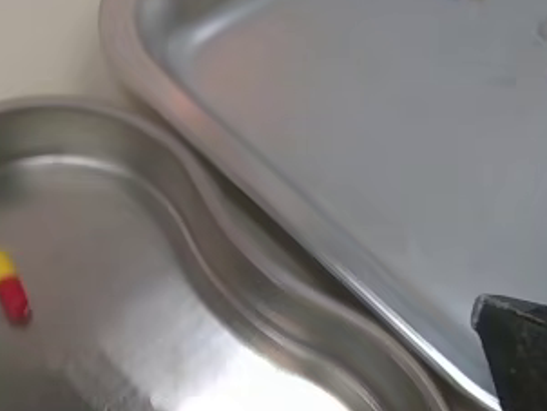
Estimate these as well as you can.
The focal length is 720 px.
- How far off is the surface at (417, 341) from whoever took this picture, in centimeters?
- 17.7 cm
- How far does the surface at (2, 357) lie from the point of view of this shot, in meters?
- 0.183 m
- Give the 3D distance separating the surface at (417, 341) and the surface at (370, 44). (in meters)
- 0.135 m
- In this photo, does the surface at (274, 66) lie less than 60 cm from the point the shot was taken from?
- Yes
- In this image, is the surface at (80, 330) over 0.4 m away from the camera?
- No
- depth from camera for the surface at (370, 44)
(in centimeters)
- 27.5 cm
